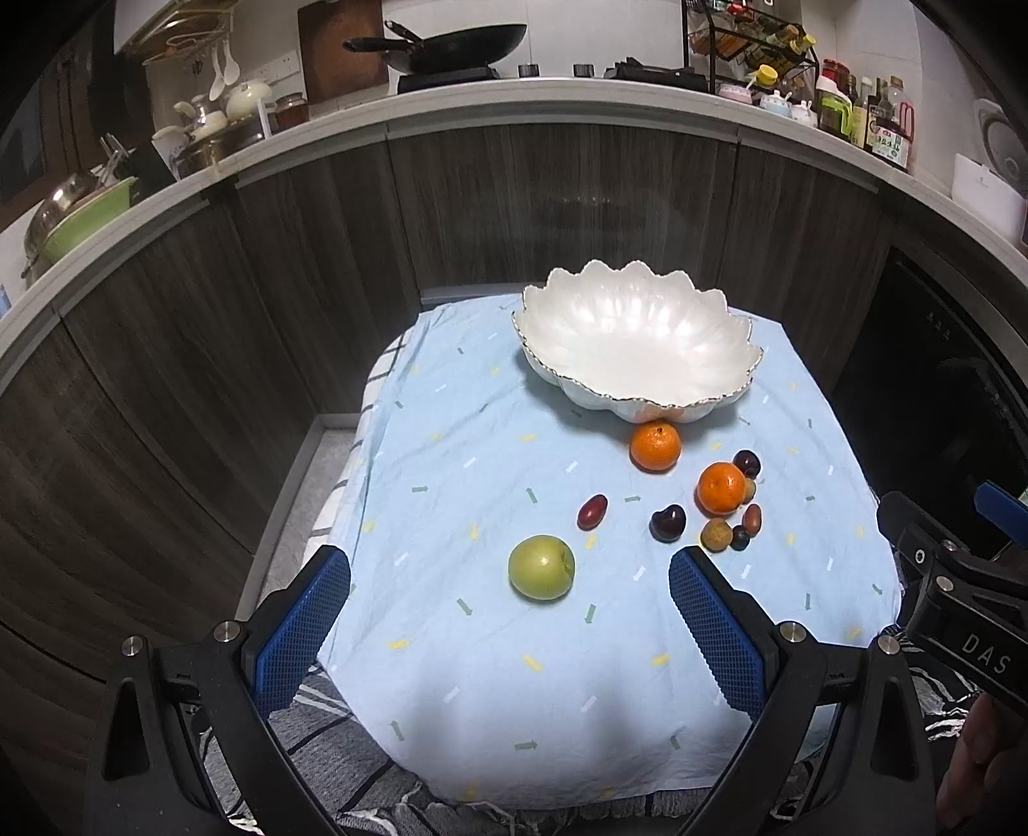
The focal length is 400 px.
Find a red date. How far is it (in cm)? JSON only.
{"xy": [592, 510], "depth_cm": 32.0}
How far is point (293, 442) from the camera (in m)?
0.923
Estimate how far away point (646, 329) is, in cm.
49.9
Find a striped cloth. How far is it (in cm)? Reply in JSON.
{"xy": [335, 758], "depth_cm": 18.3}
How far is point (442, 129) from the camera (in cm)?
49.0
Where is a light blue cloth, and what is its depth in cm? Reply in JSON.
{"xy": [514, 643], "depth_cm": 26.2}
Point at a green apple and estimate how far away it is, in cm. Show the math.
Position in the image: (541, 566)
Edges: (507, 569), (575, 569)
Apparent size = 575 - 507 = 68 px
True size ≈ 4.8 cm
Distance = focal length * true size / apparent size = 400 * 4.8 / 68 = 28.2 cm
